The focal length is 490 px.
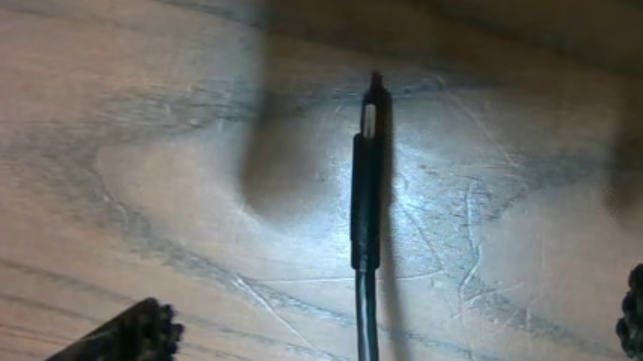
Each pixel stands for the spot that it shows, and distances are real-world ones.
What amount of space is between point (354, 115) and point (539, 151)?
0.041 metres

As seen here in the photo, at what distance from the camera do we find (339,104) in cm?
10.7

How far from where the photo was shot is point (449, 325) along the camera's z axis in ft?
0.420

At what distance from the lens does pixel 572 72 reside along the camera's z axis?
9.2 centimetres

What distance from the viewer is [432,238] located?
0.117 m

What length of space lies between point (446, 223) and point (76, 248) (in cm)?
10.1

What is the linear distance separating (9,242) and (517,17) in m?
0.146

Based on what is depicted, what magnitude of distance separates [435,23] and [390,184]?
0.124ft

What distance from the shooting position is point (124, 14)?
0.355 ft

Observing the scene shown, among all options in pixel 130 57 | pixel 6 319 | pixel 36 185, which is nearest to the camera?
pixel 130 57

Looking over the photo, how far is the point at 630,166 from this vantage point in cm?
9.8

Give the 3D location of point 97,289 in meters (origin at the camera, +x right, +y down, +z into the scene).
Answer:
(-0.063, 0.031, 0.149)

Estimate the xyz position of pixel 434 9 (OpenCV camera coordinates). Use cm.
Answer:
(2.2, -3.4, 9.3)

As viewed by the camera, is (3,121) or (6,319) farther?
(6,319)

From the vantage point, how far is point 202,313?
145 mm

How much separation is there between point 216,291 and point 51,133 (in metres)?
0.057

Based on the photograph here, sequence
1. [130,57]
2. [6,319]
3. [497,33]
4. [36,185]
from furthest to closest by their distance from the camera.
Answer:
[6,319] > [36,185] > [130,57] > [497,33]

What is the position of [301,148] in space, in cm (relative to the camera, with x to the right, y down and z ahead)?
(-0.4, -0.8, 11.4)

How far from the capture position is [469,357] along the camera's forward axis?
5.17 inches

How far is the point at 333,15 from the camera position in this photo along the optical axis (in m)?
0.098

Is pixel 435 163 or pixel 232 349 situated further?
pixel 232 349

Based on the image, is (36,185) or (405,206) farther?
(36,185)
